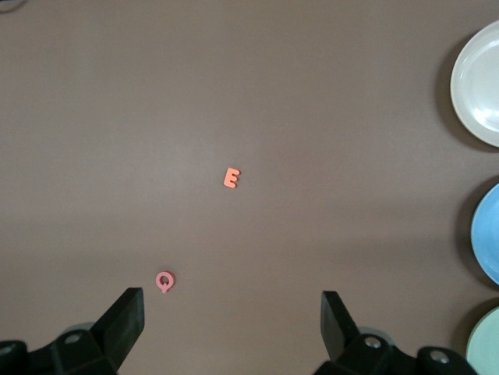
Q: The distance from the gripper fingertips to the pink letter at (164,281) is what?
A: That's about 42.4 cm.
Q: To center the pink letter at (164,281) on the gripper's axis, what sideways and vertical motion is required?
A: Shift 14.9 cm left and 13.6 cm down.
